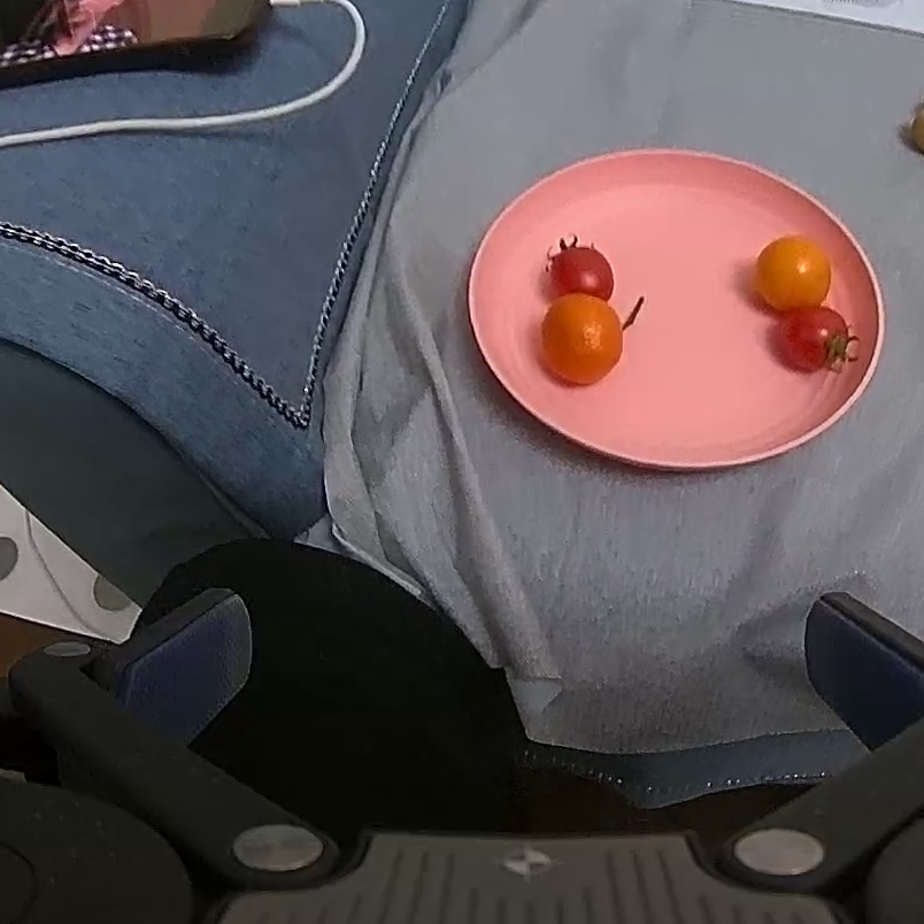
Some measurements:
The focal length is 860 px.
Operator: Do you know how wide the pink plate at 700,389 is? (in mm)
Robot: about 197 mm
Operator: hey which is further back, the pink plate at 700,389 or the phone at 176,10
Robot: the pink plate
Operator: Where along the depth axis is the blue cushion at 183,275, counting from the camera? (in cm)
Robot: about 28.3 cm
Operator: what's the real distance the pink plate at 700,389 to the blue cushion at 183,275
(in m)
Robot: about 0.230 m
